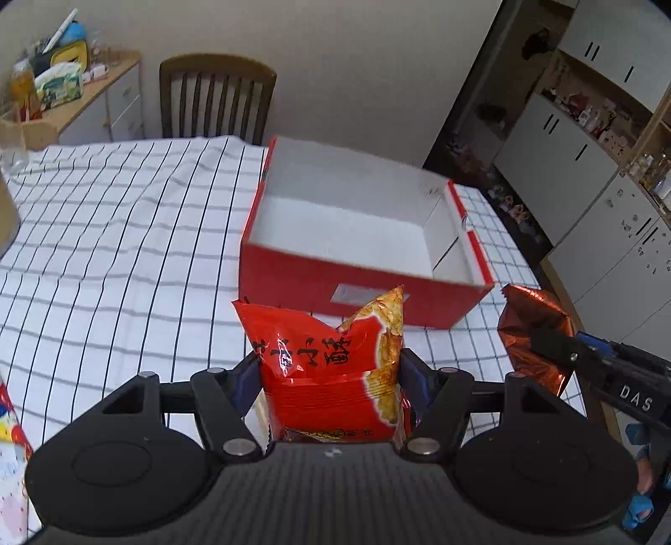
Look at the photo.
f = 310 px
Which one is farther, camera-wise: the surface at (x=553, y=280) or the surface at (x=88, y=150)? Reply in plain English. My answer is the surface at (x=553, y=280).
Which sits further from the lens, the surface at (x=494, y=122) or the surface at (x=287, y=170)? Reply in plain English. The surface at (x=494, y=122) lies farther out.
How long would a straight line from the surface at (x=494, y=122) to the surface at (x=88, y=150) be? A rough figure will do. Reply in plain English. About 116in, straight-line.
I'm wondering how far the surface at (x=553, y=280) is from the surface at (x=287, y=170). A rough figure will do. Reply in plain English. Just about 84in.
If you stretched a string from the surface at (x=293, y=204) straight to the surface at (x=241, y=183), how long would it be? A rough figure will do. Reply in plain English. approx 4in
How far into the scene is the surface at (x=241, y=183), counting from the camera? A rough figure will do. Reply in plain English. Roughly 19in.
